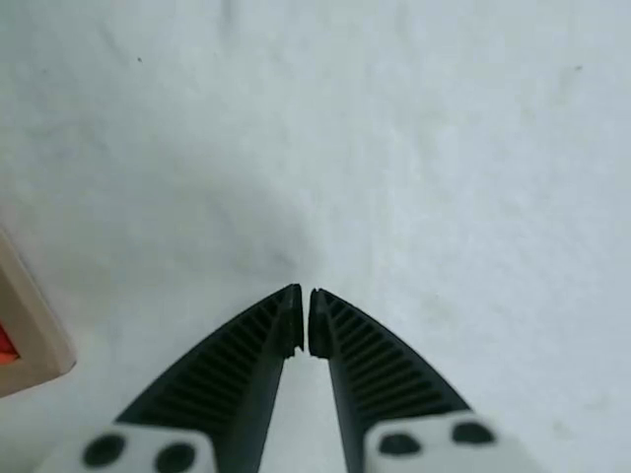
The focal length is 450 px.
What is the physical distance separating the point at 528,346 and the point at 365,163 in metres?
0.092

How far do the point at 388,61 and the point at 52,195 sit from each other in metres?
0.111

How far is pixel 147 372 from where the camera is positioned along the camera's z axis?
16.2 centimetres

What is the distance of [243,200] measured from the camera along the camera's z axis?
0.468 feet

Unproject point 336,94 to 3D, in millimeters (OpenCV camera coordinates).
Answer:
(8, -41, 136)

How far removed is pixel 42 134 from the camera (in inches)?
5.39

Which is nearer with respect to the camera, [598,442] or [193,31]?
[193,31]

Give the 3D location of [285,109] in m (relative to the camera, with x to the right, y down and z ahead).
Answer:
(-0.007, -0.037, 0.136)

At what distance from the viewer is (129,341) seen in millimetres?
158

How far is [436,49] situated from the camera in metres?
0.134

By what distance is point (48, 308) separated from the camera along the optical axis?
15.1 cm

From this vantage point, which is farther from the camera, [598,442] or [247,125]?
[598,442]

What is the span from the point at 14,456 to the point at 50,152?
0.118m

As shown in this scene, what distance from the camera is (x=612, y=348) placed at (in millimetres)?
168

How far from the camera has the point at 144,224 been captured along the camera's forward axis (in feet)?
0.472

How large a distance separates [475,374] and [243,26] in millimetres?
144

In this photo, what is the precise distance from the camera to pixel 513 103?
0.140 m

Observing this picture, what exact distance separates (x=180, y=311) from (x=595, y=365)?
0.155 meters

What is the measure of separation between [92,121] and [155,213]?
1.30 inches

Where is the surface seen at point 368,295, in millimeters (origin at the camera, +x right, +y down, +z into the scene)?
(20, 23, 157)
